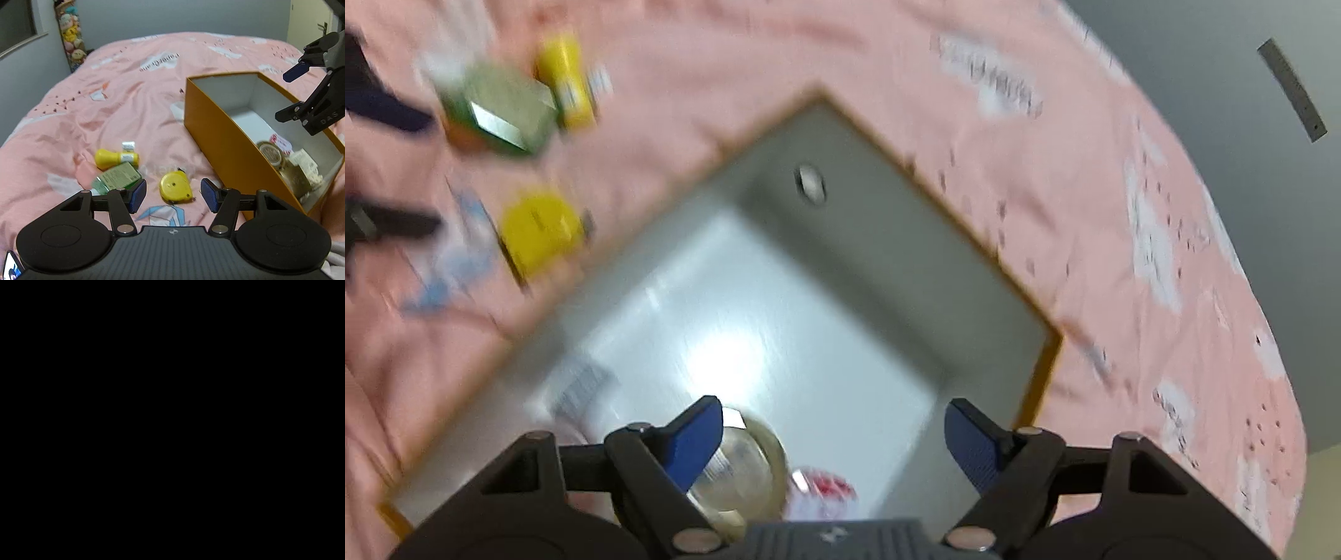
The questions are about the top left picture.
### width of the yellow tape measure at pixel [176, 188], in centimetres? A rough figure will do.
5 cm.

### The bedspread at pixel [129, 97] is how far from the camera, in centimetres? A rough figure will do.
41 cm.

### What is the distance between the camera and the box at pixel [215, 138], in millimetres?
248 mm.

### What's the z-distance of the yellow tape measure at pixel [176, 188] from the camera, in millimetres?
254 mm.

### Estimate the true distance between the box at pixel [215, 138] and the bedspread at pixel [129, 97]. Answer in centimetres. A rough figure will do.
27 cm.

